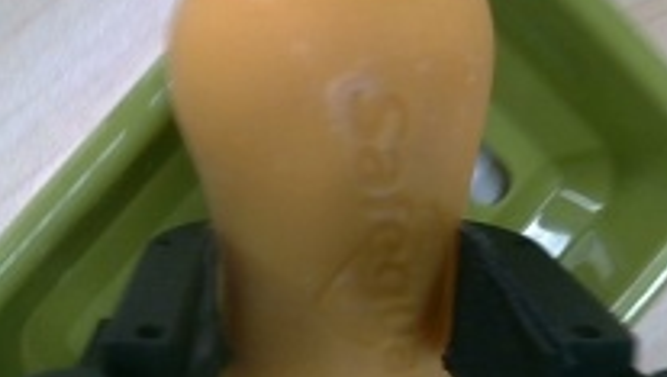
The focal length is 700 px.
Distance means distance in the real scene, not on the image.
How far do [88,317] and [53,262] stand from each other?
1.6 cm

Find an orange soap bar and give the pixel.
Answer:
[333, 172]

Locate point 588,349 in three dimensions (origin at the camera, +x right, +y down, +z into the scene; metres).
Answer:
(0.026, 0.016, 0.072)

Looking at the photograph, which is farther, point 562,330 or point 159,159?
point 159,159

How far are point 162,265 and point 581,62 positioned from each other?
8.9 centimetres

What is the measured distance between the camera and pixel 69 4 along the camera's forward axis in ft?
0.458

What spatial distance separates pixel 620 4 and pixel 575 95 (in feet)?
0.124

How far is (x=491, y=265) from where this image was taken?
87mm

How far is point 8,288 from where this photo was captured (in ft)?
0.382

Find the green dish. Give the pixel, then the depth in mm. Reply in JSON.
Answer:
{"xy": [617, 104], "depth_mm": 136}

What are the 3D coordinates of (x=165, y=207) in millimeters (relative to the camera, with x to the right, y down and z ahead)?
(-35, 4, 141)

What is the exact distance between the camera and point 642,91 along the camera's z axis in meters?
0.129

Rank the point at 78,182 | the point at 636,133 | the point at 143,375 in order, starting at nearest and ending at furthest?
the point at 143,375 → the point at 78,182 → the point at 636,133

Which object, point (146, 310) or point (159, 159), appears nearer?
point (146, 310)

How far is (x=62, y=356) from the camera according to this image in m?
0.136

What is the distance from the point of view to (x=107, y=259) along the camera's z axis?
0.452 feet

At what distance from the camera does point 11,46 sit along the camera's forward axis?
0.137 metres

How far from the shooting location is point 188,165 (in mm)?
142
